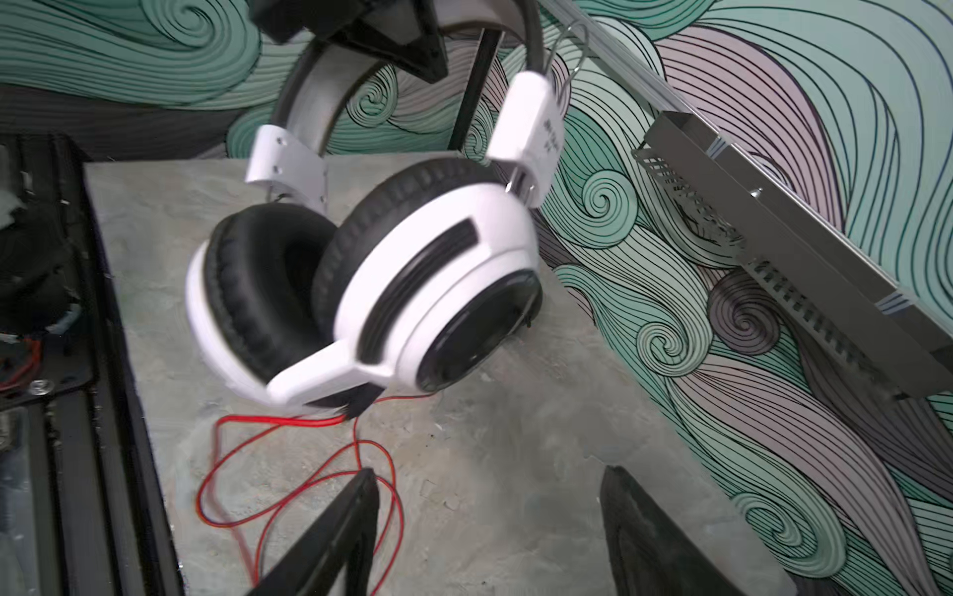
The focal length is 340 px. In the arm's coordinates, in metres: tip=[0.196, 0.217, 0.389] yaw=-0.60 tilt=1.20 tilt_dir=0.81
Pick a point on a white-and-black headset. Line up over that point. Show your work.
White-and-black headset: at (329, 313)
Spot straight below the gripper: (349, 566)
Error right in the image ≈ -0.055 m
Error up in the image ≈ 0.048 m
Image right, in the arm's axes = (cos(yaw), sin(yaw)) = (cos(-0.60), sin(-0.60)) = (0.825, -0.565)
Image up, in the arm's axes = (-sin(yaw), cos(yaw)) = (0.565, 0.825)
Move = error right × image right + error up × image up = -0.055 × (0.825, -0.565) + 0.048 × (0.565, 0.825) = (-0.018, 0.071) m
Target = tip + move = (0.196, 0.217) + (-0.018, 0.071) = (0.178, 0.288) m
Length of the move = √((-0.018)² + 0.071²) = 0.073 m
Already lined up (within 0.02 m)? 0.073 ≥ 0.02, so no
